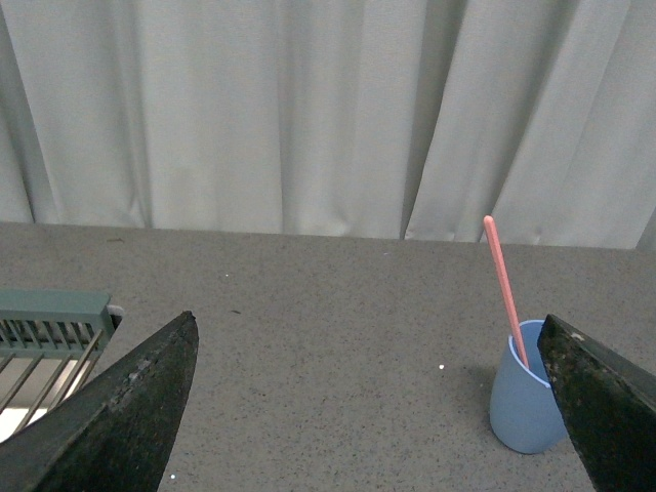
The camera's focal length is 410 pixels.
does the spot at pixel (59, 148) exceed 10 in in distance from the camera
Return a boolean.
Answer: true
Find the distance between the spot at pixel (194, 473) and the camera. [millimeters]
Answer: 340 mm
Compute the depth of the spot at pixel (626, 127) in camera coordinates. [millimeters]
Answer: 575 mm
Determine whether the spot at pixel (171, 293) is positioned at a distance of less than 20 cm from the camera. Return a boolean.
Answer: false
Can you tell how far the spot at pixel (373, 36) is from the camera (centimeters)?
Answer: 50.1 cm
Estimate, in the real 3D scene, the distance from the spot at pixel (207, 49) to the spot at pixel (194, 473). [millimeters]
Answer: 474 mm
